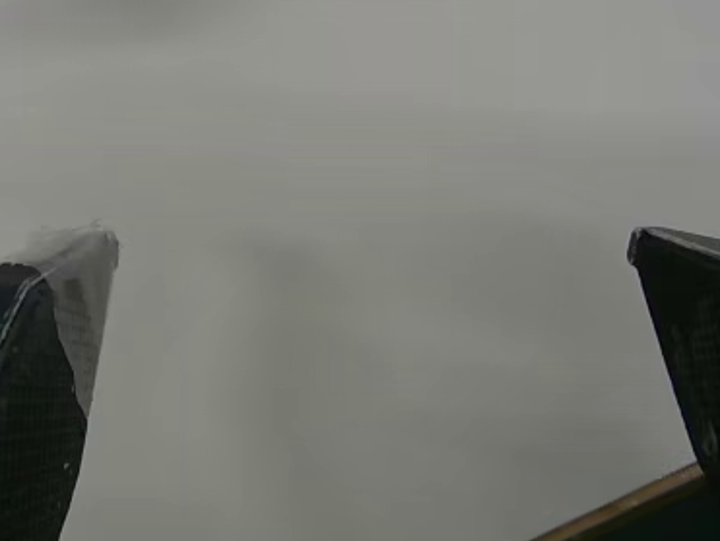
- Depth of point (398, 326) from the viewer? Say it as you would aloud.
- Fourteen centimetres
- What's the distance from my viewpoint to point (51, 429)? Say it as you would aloud.
- Seven centimetres
- What's the distance to point (259, 450) from the camera position? Say it as you would aloud.
- Fourteen centimetres
- Point (59, 466) nearer to the lens than point (264, 286)? Answer yes or no.
- Yes
- camera to point (32, 415) distance pls
Say it as you would aloud.
- Seven centimetres
- Is point (10, 297) less than 10 centimetres away from where the picture was taken? Answer yes or no.
- Yes
